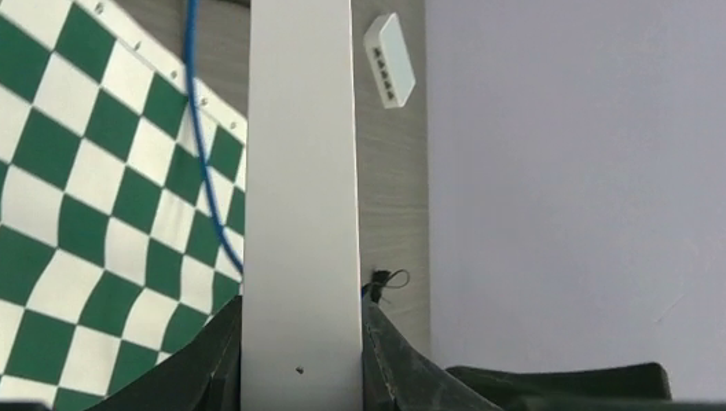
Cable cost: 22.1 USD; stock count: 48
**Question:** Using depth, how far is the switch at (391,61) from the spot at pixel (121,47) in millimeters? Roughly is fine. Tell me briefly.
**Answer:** That's roughly 435 mm.

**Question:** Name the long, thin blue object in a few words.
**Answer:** a blue cable

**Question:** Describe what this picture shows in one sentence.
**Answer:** A robot's wrist or gripper camera looks past a long pale bar at a green and white checkered sheet, a blue cable and a small white box with ports on a grey wood-look surface beside a plain pale wall.

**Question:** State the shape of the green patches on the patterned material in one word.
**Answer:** Square

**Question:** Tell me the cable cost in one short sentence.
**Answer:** The cable cost is 22.1 USD.

